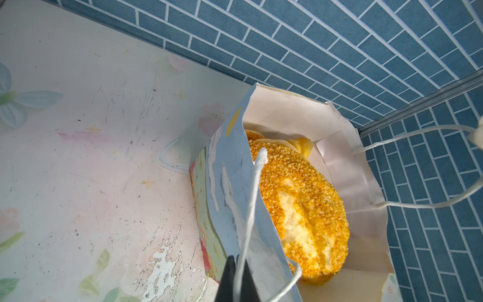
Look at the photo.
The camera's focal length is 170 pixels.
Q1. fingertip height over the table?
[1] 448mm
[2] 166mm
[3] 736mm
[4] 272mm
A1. [4]

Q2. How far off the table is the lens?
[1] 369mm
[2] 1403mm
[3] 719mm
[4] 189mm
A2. [1]

